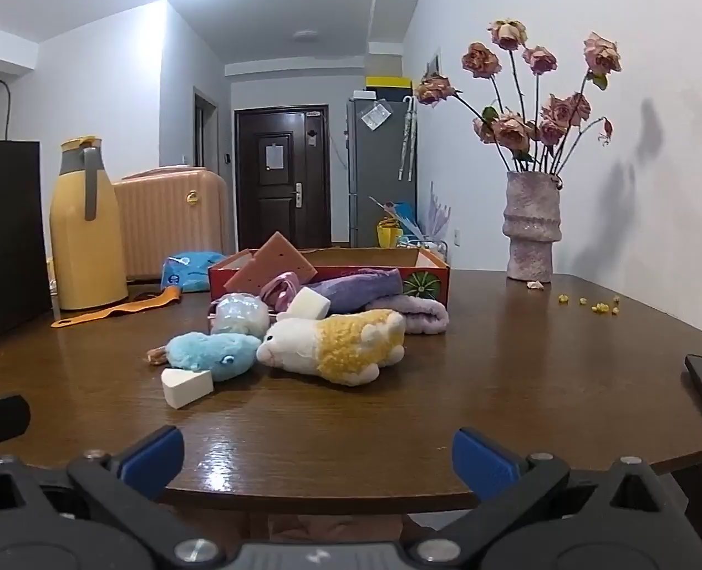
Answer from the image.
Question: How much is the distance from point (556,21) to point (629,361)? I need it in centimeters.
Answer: 103.1cm

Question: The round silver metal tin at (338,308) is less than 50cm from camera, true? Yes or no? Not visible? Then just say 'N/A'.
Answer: N/A

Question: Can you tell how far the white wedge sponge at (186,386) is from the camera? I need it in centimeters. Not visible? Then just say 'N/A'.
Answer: 30.6cm

